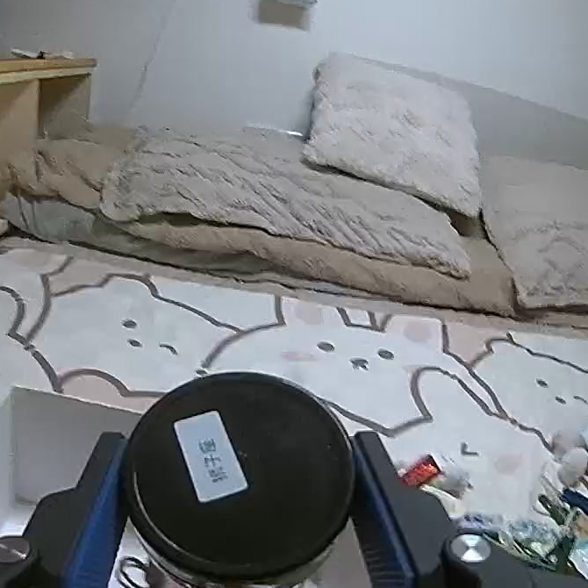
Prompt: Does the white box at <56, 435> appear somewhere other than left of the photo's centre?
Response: no

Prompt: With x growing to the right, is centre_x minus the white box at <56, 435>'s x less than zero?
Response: no

